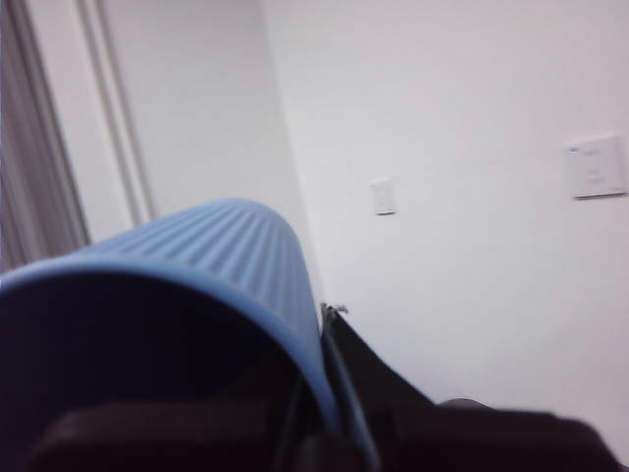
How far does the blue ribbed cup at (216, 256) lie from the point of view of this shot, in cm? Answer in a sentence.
The distance between the lens and the blue ribbed cup at (216, 256) is 10.4 centimeters.

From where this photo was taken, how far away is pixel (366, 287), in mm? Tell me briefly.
Measured from the camera, pixel (366, 287) is 1227 millimeters away.

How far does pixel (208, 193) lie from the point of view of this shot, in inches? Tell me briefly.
The range from the camera to pixel (208, 193) is 51.0 inches.

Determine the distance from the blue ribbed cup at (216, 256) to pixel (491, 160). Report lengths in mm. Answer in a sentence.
The vector from the blue ribbed cup at (216, 256) to pixel (491, 160) has a length of 796 millimeters.

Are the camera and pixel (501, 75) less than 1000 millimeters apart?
yes

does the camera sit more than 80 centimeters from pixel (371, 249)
yes

